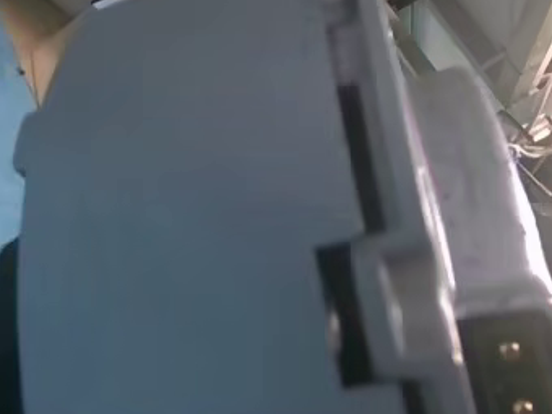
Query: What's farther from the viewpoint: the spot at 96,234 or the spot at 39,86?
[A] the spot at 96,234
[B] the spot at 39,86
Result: B
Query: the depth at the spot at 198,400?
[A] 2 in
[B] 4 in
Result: A
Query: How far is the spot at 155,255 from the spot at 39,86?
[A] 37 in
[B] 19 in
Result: B
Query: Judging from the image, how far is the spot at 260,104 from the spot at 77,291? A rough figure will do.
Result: 1 in
